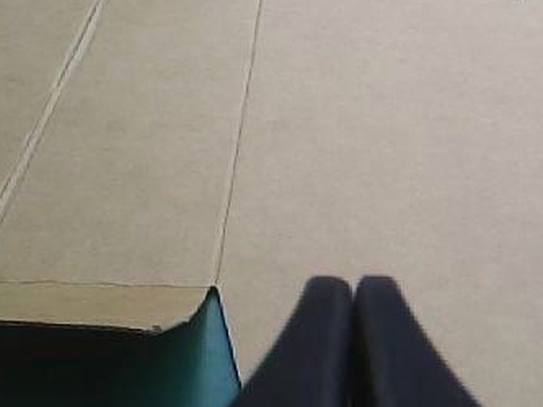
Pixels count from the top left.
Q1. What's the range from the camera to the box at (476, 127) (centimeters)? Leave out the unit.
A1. 41.0

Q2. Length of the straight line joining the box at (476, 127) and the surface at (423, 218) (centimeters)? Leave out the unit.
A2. 7.8

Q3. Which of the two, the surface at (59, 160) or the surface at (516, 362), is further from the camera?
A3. surface at (59, 160)

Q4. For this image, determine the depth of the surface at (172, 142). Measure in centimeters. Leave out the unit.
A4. 38.9

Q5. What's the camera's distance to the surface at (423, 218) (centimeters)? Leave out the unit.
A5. 36.1

